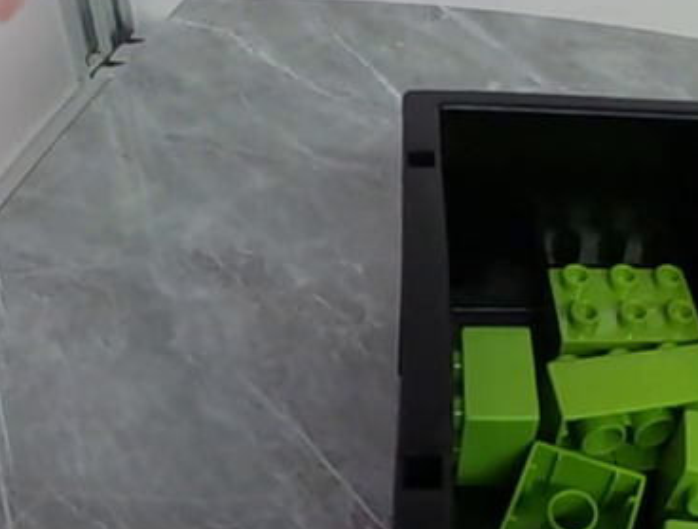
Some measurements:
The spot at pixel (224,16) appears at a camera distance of 45.1 centimeters.
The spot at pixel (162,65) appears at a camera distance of 41.0 centimeters.
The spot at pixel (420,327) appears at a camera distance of 15.7 centimeters.
